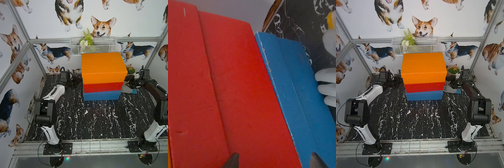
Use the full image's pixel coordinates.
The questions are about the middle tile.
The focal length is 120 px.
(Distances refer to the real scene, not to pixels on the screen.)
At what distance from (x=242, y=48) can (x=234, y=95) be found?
0.232 ft

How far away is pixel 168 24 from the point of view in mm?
149

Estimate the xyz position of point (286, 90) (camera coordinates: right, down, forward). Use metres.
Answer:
(0.053, 0.009, 0.174)

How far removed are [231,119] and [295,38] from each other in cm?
23.8

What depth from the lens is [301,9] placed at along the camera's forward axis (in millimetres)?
252

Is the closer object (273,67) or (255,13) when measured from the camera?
(273,67)

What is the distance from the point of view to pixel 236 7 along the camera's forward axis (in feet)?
1.136

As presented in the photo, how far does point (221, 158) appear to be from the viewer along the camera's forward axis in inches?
4.26

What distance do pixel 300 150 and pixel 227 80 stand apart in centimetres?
12.5

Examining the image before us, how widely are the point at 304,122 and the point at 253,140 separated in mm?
86

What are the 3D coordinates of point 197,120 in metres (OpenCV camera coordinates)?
(-0.047, 0.031, 0.116)

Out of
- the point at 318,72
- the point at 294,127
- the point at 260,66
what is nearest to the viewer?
the point at 294,127

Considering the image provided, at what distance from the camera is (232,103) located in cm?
13.6

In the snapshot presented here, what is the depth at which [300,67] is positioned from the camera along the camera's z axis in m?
0.217

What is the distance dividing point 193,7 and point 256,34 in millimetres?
87

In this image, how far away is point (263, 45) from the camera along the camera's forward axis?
0.192 meters

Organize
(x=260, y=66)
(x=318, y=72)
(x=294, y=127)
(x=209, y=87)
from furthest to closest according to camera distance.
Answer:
1. (x=318, y=72)
2. (x=260, y=66)
3. (x=294, y=127)
4. (x=209, y=87)

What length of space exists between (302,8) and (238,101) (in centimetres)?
24.2

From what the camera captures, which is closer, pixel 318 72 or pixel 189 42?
pixel 189 42

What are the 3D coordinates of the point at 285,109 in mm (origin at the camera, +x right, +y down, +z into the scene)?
(48, 34, 159)

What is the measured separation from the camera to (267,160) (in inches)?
4.80

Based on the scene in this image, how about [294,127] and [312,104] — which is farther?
[312,104]

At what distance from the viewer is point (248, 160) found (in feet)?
0.381
